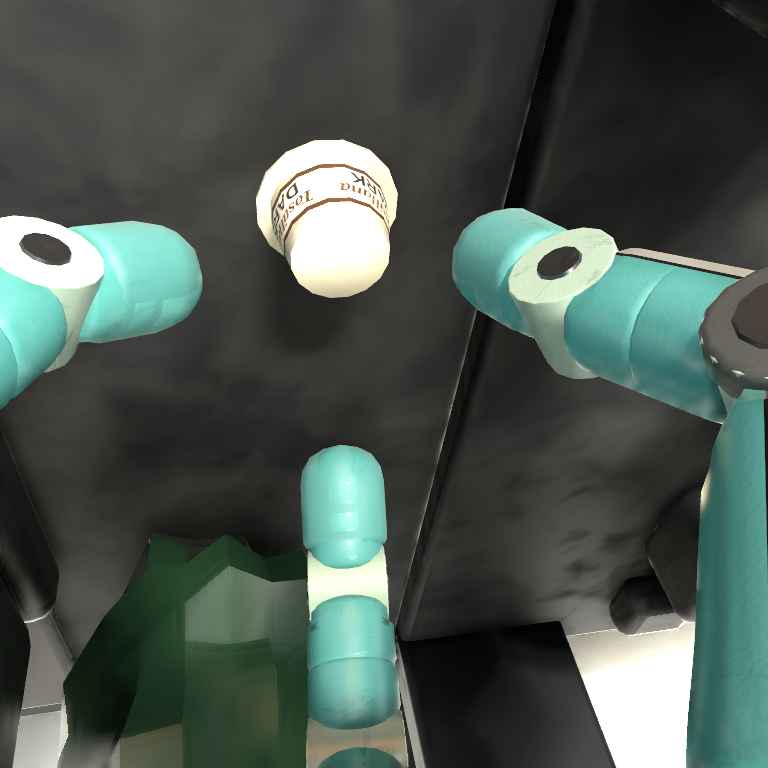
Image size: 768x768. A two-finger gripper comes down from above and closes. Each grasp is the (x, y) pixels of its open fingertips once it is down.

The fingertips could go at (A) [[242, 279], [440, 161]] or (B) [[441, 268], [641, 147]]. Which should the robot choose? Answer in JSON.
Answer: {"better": "A", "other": "misses"}

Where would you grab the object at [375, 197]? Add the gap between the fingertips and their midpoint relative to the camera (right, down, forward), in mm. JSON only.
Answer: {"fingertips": [[233, 238], [423, 190]], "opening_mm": 49, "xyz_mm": [-14, -43, 178]}

